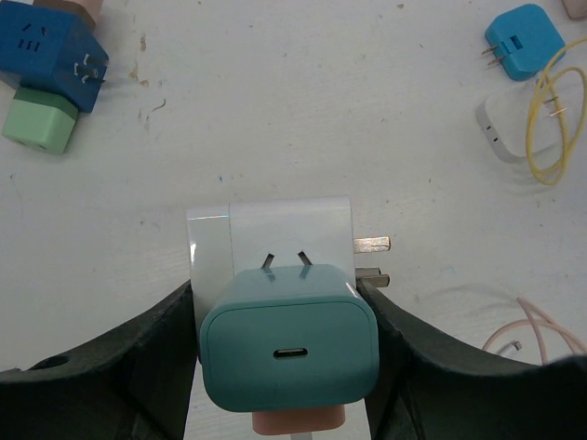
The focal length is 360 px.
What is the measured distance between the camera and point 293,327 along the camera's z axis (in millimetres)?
86

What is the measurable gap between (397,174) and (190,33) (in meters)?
0.24

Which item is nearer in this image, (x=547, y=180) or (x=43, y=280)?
(x=43, y=280)

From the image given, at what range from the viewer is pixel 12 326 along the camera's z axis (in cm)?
29.8

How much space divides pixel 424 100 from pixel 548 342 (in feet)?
0.79

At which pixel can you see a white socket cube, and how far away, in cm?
[276, 229], 12.8 cm

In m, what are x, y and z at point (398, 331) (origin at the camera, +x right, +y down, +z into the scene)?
(0.026, 0.028, 0.089)

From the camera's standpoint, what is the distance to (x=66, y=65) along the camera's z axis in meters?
0.29

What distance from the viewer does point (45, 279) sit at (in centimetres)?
30.5

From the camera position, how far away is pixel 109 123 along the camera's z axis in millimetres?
332

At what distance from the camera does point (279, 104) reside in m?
0.34

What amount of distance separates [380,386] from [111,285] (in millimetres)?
269

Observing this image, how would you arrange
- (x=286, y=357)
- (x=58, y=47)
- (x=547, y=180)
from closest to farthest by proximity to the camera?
(x=286, y=357), (x=58, y=47), (x=547, y=180)

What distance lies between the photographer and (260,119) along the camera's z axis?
0.33 metres

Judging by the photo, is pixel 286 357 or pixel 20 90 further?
pixel 20 90

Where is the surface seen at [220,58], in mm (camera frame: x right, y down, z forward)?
(-69, -154, 345)

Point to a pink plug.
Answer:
[300, 422]

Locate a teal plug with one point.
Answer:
(287, 354)

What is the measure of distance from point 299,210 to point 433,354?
0.231 ft

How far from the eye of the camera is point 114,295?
304mm
